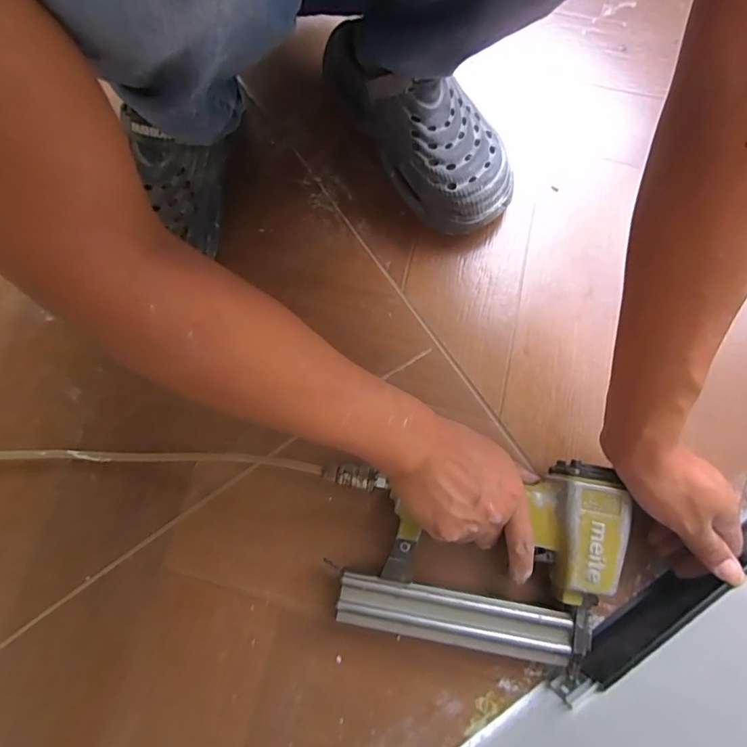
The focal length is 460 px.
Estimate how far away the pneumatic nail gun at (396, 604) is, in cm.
39.4
